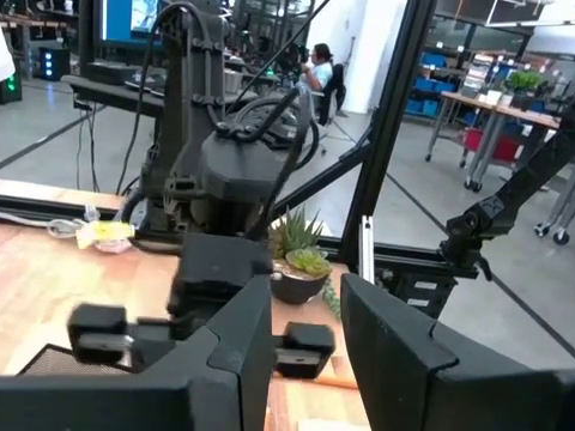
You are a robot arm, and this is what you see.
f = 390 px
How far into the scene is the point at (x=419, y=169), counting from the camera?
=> Roughly 5.356 meters.
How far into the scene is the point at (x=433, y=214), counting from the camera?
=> Roughly 3.874 meters.
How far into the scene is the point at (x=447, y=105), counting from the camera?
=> Roughly 5.953 meters.
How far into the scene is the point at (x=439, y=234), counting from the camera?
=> Roughly 3.469 meters.
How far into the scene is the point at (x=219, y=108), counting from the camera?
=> Roughly 0.402 meters.
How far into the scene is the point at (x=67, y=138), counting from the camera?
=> Roughly 3.705 meters.
